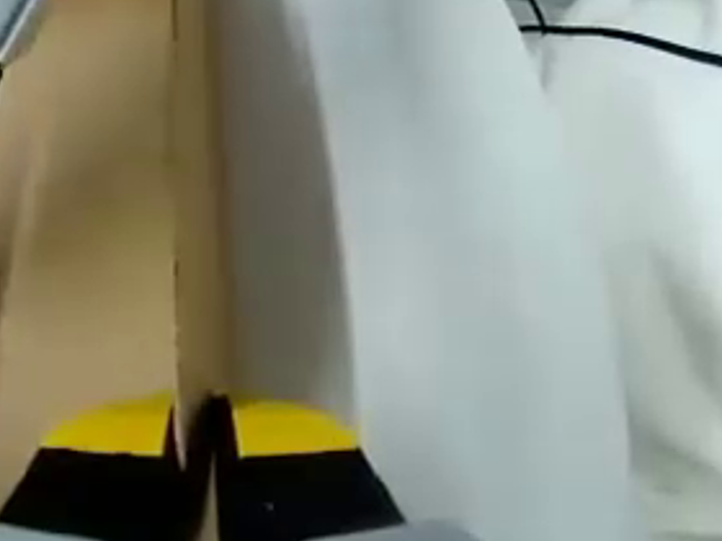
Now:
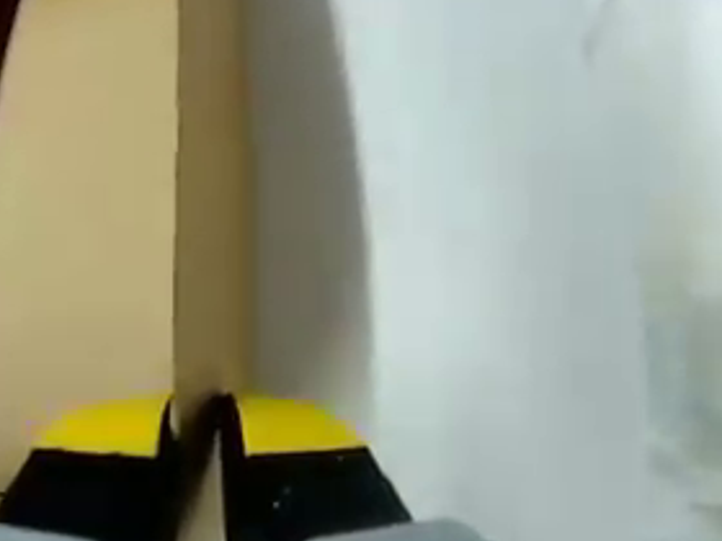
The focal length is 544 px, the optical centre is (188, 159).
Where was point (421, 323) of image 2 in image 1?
[397, 339]
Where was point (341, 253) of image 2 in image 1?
[317, 275]
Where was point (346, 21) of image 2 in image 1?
[319, 61]
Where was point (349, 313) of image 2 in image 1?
[326, 331]
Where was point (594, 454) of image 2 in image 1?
[575, 460]
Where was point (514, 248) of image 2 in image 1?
[484, 267]
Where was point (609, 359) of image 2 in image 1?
[582, 368]
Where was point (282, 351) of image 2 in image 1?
[260, 370]
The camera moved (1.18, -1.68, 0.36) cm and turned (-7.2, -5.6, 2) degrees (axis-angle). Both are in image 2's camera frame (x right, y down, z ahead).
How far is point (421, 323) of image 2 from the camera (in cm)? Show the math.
In image 1: (397, 339)
Lens distortion: too large to triangulate
Estimated depth ≈ 16.0 cm
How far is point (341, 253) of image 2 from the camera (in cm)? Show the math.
In image 1: (317, 275)
Lens distortion: small
Corrected for the turn = (317, 275) rotated by (7.2, 5.6, -2) degrees = (375, 202)
Shift in y = 202 − 253 = -51 px
Pixels from centre = 202 − 159 = 43 px
Depth = (focal length × move down − pixels from centre × move ahead) ÷ shift = (544 × (-1.68) − 43 × 0.36) ÷ (-51) = (-913.92 − 15.48) ÷ (-51) = -929.4 ÷ (-51) = 18.2 cm
